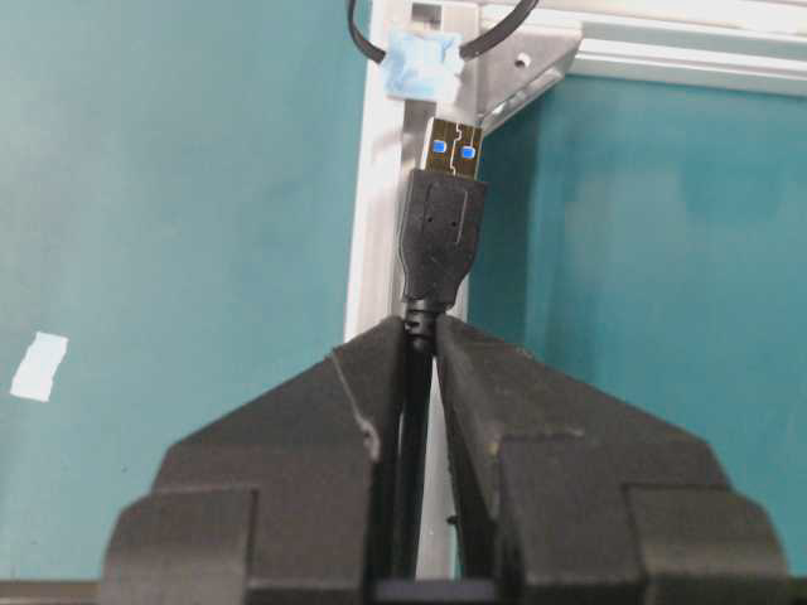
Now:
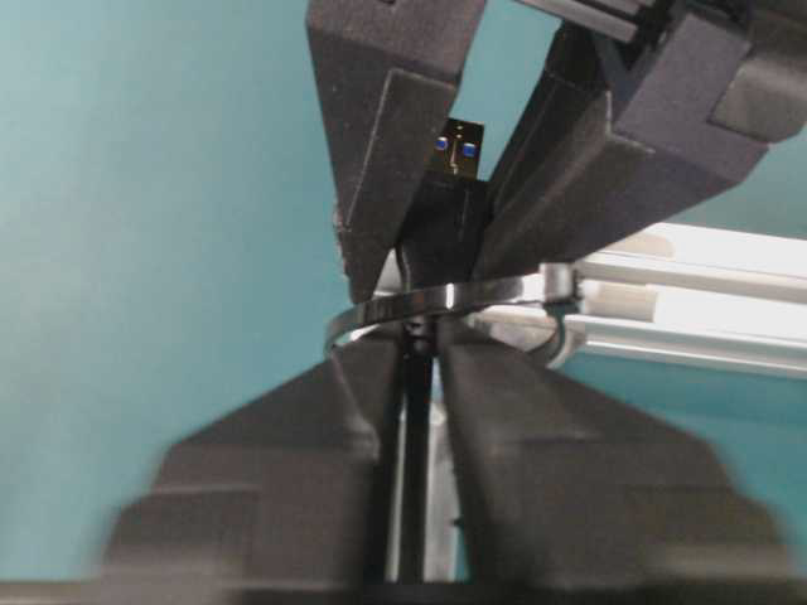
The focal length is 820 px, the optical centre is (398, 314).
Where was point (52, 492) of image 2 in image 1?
[116, 192]
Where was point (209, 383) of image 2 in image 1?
[250, 103]
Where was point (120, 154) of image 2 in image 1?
out of view
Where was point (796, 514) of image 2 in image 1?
[780, 209]
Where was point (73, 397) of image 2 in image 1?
[130, 115]
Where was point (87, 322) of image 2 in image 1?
[139, 53]
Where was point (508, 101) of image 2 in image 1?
out of view
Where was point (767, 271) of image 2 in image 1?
out of view
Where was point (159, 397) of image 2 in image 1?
[206, 114]
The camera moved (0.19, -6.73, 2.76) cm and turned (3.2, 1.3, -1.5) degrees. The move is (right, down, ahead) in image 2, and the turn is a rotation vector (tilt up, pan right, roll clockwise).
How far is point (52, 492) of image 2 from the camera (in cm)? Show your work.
In image 1: (116, 192)
Lens distortion: small
Without the rotation = (116, 192) rotated by (-3.2, -1.3, 1.5) degrees = (100, 230)
Shift in y = 230 - 492 = -262 px
Pixels from centre = 230 - 314 = -84 px
Depth = (focal length * move down - pixels from centre * move ahead) / shift = (820 * (-6.73) - (-84) * 2.76) / (-262) = (-5518.6 - (-231.84)) / (-262) = -5286.76 / (-262) = 20.2 cm
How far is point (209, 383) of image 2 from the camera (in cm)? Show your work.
In image 1: (250, 103)
Lens distortion: small
Without the rotation = (250, 103) rotated by (-3.2, -1.3, 1.5) degrees = (238, 146)
Shift in y = 146 - 383 = -237 px
Pixels from centre = 146 - 314 = -168 px
Depth = (focal length * move down - pixels from centre * move ahead) / shift = (820 * (-6.73) - (-168) * 2.76) / (-237) = (-5518.6 - (-463.68)) / (-237) = -5054.92 / (-237) = 21.3 cm
